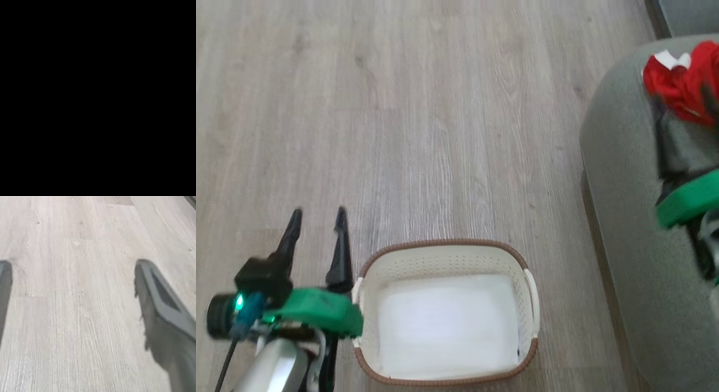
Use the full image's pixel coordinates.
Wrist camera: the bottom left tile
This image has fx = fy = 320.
pixel 168,208 depth from viewpoint ... 1.40 metres
sensor-to-pixel 106,346 distance ... 0.77 metres
pixel 173,306 depth estimate ... 0.09 metres
distance between pixel 168,208 and pixel 106,346 ... 0.87 metres
pixel 103,226 camera range ... 1.19 metres
depth gap pixel 90,214 vs pixel 70,352 ... 0.51 metres
distance camera to pixel 121,376 ... 0.72 metres
